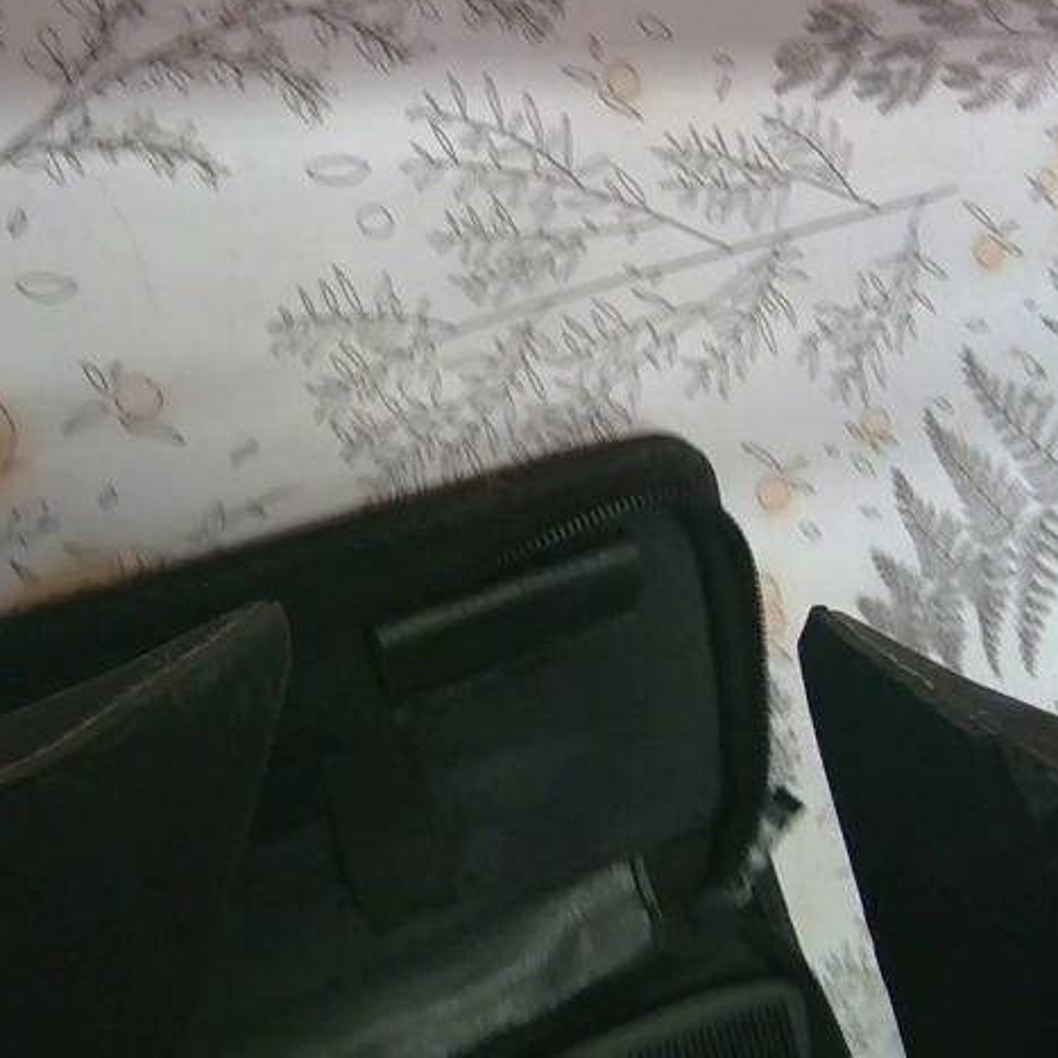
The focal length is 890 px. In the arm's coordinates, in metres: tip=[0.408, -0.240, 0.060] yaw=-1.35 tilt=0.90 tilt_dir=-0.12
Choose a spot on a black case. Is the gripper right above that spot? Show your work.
Black case: at (504, 848)
Spot straight below the gripper: (497, 610)
Offset right in the picture ~ 0.005 m
Offset up in the picture ~ -0.050 m
Picture right, in the arm's axes = (cos(yaw), sin(yaw)) = (cos(-1.35), sin(-1.35)) = (0.219, -0.976)
Picture up, in the arm's axes = (-sin(yaw), cos(yaw)) = (0.976, 0.219)
Move = offset right * picture right + offset up * picture up = 0.005 * (0.219, -0.976) + (-0.050) * (0.976, 0.219) = (-0.048, -0.016) m
New position = tip + move = (0.408, -0.240) + (-0.048, -0.016) = (0.360, -0.256) m
Length of the move = sqrt((-0.048)**2 + (-0.016)**2) = 0.051 m
Lined up (within 0.02 m)? 0.051 >= 0.02, so no
